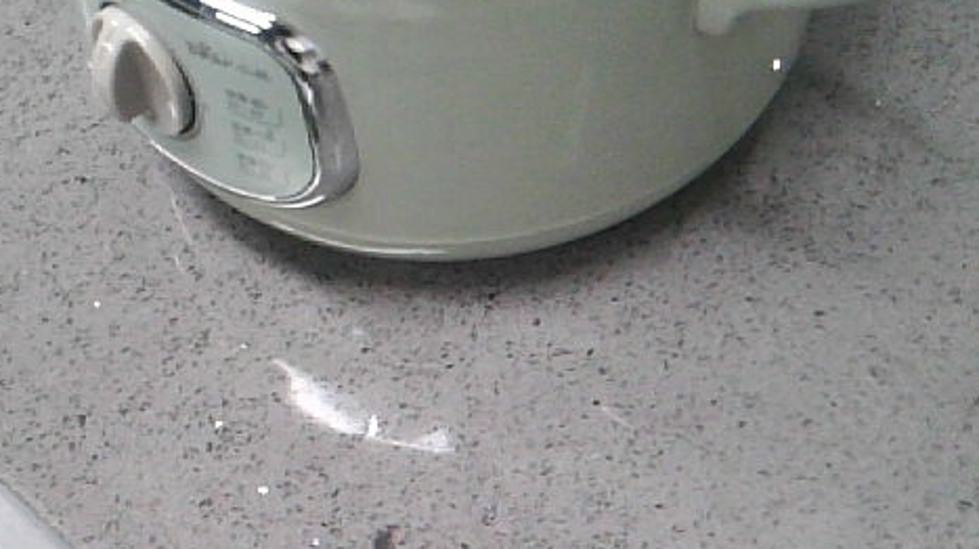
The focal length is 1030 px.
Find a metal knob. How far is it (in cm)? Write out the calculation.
Location: (137, 76)
Opposite edges: (92, 36), (186, 129)
Span in the image = √((186 - 92)² + (129 - 36)²) = 132 px
True span ≈ 3.8 cm
Depth = focal length · true span / span in the image = 1030 · 3.8 / 132 = 29.7 cm
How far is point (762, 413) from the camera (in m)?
0.318
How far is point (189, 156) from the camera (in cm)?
30.4
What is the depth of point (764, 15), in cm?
27.8
